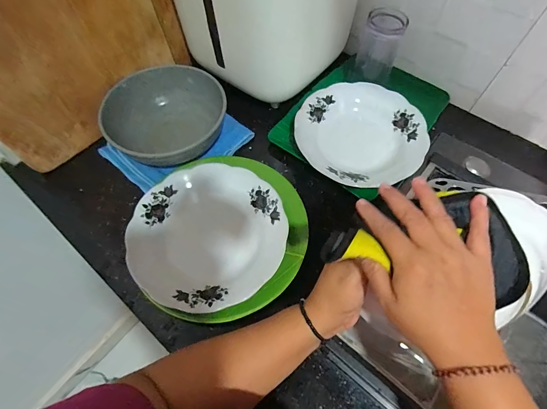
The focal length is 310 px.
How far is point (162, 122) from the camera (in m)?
0.465
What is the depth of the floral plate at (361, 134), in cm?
50.4
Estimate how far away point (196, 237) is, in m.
0.403
